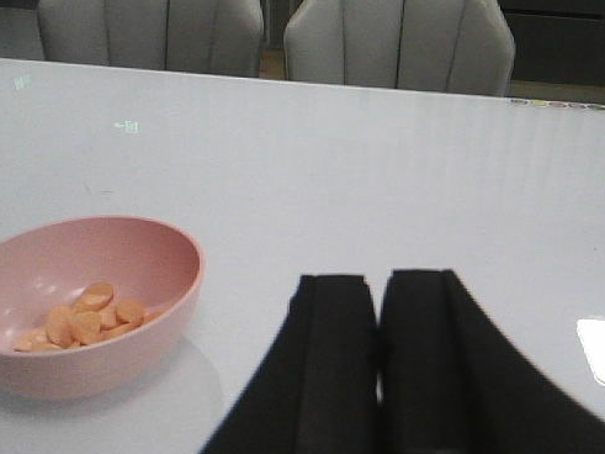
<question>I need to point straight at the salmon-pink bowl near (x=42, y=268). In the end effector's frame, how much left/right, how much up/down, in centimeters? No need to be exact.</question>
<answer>Shift 20 cm to the left and 13 cm down.</answer>
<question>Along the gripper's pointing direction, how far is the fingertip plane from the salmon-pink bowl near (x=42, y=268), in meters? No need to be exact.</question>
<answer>It's 0.23 m.</answer>
